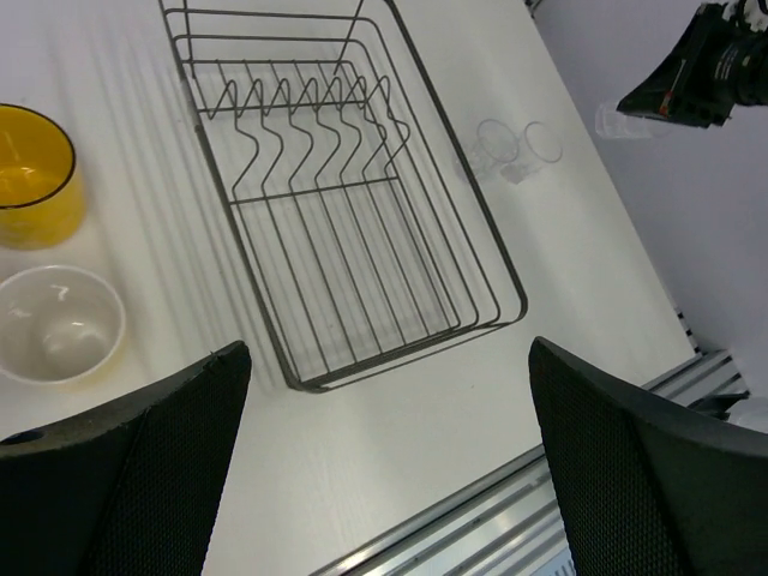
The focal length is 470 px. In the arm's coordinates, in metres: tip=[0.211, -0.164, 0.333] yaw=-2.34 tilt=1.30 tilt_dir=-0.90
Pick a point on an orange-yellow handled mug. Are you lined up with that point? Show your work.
Orange-yellow handled mug: at (34, 174)
Spot straight below the gripper: (239, 438)
Offset right in the picture ~ -0.203 m
Offset up in the picture ~ 0.214 m
Picture right, in the arm's axes = (cos(yaw), sin(yaw)) = (cos(-2.34), sin(-2.34)) = (-0.696, -0.718)
Picture up, in the arm's axes = (-sin(yaw), cos(yaw)) = (0.718, -0.696)
Move = offset right * picture right + offset up * picture up = -0.203 * (-0.696, -0.718) + 0.214 * (0.718, -0.696) = (0.295, -0.003) m
New position = tip + move = (0.211, -0.164) + (0.295, -0.003) = (0.506, -0.167) m
Distance to move = sqrt(0.295**2 + (-0.003)**2) = 0.295 m
Lined up (within 0.02 m)? 0.295 >= 0.02, so no
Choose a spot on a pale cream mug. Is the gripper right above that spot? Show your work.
Pale cream mug: at (61, 322)
Spot straight below the gripper: (239, 438)
Offset right in the picture ~ -0.154 m
Offset up in the picture ~ 0.085 m
Picture right, in the arm's axes = (cos(yaw), sin(yaw)) = (cos(-2.34), sin(-2.34)) = (-0.696, -0.718)
Picture up, in the arm's axes = (-sin(yaw), cos(yaw)) = (0.718, -0.696)
Move = offset right * picture right + offset up * picture up = -0.154 * (-0.696, -0.718) + 0.085 * (0.718, -0.696) = (0.168, 0.051) m
New position = tip + move = (0.211, -0.164) + (0.168, 0.051) = (0.379, -0.113) m
Distance to move = sqrt(0.168**2 + 0.051**2) = 0.176 m
Lined up (within 0.02 m)? 0.176 >= 0.02, so no
